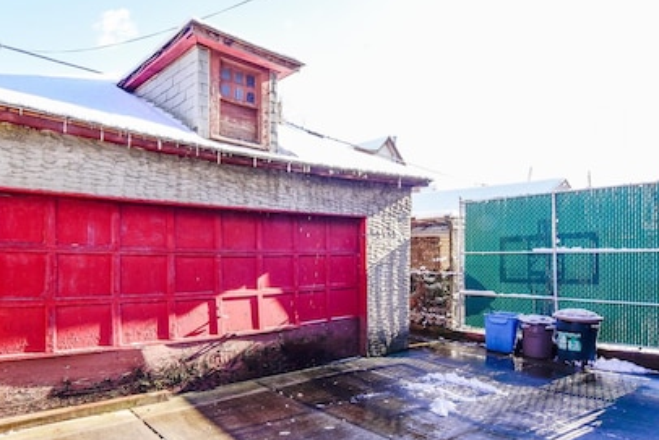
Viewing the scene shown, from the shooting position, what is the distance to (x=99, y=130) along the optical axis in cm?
461

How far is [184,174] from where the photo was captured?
5562 mm

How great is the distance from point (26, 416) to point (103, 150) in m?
3.19

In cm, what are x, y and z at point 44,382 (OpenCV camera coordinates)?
(-328, 187, 427)

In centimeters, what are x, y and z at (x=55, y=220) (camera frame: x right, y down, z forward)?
(-325, -1, 454)

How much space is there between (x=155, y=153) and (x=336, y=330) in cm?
445

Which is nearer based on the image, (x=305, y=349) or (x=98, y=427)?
(x=98, y=427)

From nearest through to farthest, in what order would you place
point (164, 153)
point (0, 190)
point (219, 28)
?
1. point (0, 190)
2. point (164, 153)
3. point (219, 28)

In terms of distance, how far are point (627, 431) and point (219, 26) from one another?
746 cm

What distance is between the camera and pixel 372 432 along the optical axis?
4.56m

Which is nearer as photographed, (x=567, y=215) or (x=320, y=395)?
(x=320, y=395)

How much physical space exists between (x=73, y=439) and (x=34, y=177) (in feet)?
9.39

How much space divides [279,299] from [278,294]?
3.5 inches

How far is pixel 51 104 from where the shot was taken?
458 cm

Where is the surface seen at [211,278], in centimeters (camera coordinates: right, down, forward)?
(-178, 88, 603)

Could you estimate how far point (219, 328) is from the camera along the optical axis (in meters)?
5.99

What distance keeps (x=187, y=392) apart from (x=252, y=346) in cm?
123

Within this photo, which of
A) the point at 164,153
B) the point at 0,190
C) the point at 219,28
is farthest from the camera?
the point at 219,28

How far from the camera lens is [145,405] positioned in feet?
16.1

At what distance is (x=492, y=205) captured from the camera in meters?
10.1

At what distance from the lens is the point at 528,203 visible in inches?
380

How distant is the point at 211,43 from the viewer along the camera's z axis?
6.58 m

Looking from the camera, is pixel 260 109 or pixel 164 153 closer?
pixel 164 153
